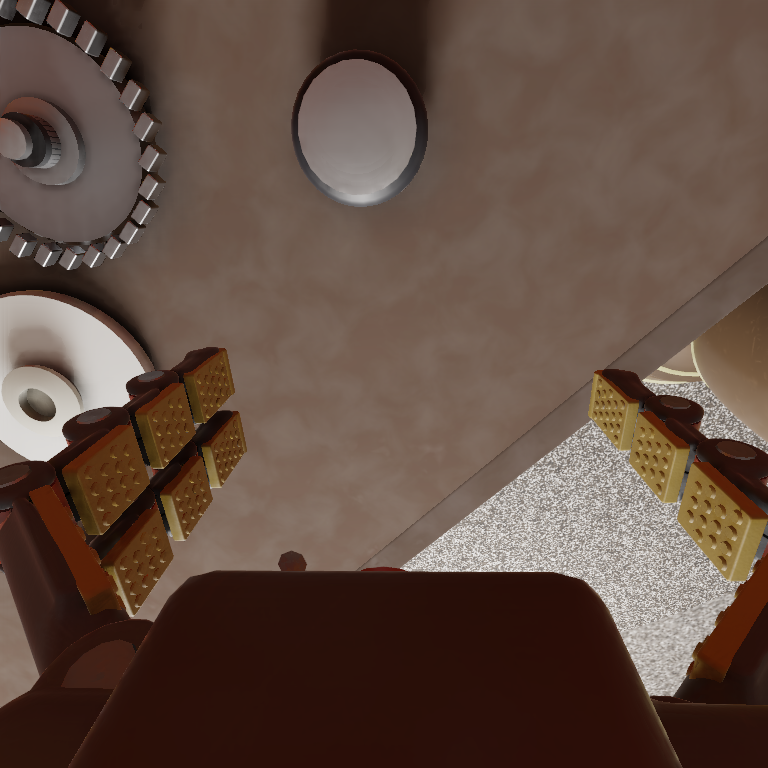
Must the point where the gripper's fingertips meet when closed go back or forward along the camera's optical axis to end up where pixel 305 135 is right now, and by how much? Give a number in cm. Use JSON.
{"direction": "forward", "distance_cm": 11.8}

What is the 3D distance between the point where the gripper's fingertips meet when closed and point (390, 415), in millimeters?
294

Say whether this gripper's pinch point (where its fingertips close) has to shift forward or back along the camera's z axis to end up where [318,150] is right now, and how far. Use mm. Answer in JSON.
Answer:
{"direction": "forward", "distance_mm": 119}

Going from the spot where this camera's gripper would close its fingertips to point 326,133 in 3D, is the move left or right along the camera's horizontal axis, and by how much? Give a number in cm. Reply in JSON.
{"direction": "left", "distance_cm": 4.6}

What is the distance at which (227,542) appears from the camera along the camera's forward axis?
1.787ft

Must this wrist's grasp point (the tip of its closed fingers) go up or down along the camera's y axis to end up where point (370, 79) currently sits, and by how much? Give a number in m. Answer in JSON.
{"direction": "up", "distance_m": 0.189}

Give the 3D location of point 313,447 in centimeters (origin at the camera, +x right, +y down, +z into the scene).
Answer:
(-7.6, 6.9, 48.2)

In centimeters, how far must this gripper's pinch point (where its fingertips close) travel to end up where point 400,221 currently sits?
25.9

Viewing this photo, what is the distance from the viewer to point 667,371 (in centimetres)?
102.7

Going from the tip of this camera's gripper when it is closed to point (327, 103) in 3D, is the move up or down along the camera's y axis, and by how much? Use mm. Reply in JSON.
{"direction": "up", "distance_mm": 179}

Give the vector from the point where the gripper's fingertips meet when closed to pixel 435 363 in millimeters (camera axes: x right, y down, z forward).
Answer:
(41, -25, 267)

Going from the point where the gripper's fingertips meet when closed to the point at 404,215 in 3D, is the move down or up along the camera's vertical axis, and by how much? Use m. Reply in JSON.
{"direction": "up", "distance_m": 0.149}

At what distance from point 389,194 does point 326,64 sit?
3.34 inches

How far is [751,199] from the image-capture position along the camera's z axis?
0.363m

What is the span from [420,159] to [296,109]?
0.285 feet

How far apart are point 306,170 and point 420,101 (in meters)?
0.086

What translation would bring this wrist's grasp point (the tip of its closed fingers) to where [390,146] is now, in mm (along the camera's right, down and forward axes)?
(-5, -156, 116)

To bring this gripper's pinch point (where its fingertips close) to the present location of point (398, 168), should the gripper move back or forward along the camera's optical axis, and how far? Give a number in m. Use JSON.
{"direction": "forward", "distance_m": 0.123}

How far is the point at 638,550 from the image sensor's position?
1.505m

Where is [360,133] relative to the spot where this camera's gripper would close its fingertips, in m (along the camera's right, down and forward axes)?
(-0.024, -0.163, 0.114)
